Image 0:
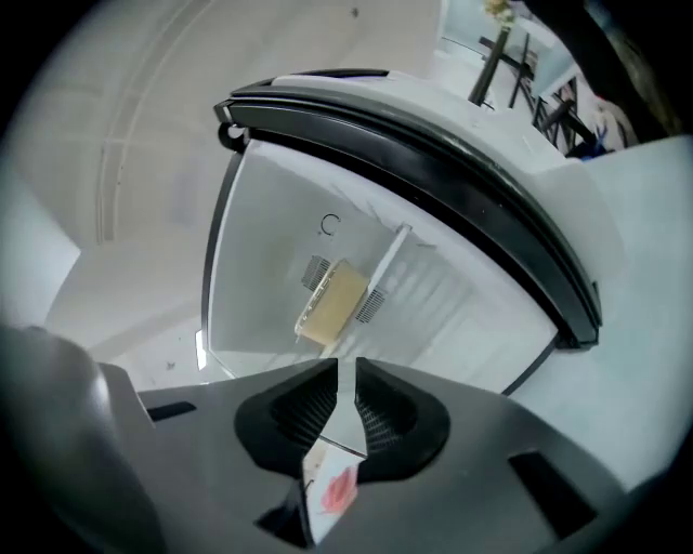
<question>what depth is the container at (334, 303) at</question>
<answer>roughly 17.3 cm</answer>
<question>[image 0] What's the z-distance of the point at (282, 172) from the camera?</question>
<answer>roughly 18.0 cm</answer>
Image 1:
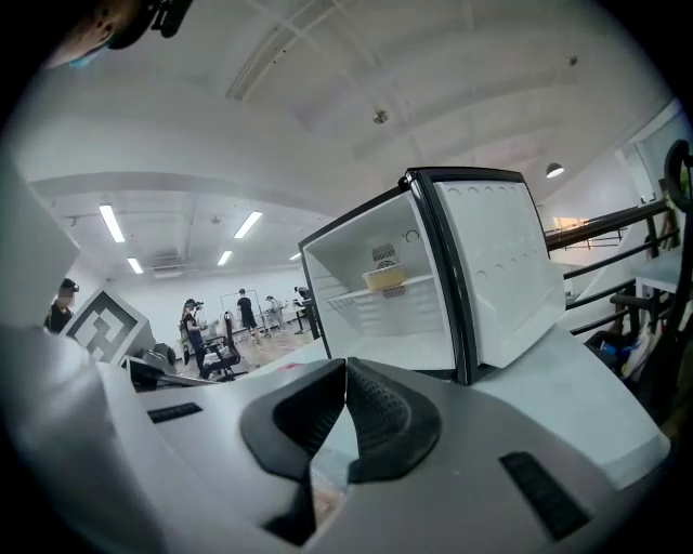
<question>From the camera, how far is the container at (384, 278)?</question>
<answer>roughly 39.4 cm</answer>
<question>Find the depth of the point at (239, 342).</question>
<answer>roughly 353.5 cm</answer>
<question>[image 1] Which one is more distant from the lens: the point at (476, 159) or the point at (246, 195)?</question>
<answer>the point at (476, 159)</answer>
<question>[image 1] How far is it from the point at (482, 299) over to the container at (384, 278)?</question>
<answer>roughly 21.6 cm</answer>
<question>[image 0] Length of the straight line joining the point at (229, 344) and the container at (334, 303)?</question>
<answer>roughly 26.7 cm</answer>
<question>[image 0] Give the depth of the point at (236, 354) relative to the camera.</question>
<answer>roughly 27.8 cm</answer>
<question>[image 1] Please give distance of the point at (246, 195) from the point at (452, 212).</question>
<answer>roughly 168.6 cm</answer>
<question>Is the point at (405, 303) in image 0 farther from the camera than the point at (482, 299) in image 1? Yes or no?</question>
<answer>yes</answer>
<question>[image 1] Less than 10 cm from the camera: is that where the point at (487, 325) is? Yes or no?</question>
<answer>no</answer>
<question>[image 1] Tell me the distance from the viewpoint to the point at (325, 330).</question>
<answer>roughly 51.7 cm</answer>
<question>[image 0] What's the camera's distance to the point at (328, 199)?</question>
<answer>roughly 32.3 cm</answer>
